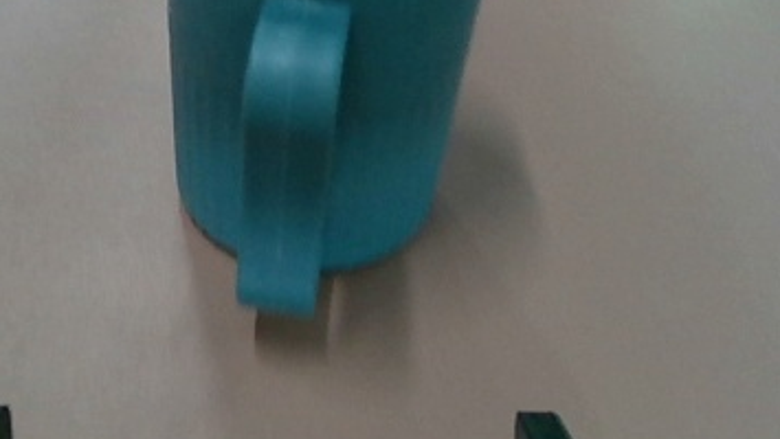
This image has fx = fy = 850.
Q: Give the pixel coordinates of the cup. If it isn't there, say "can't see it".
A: x=328, y=53
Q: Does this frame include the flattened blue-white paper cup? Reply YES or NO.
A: NO
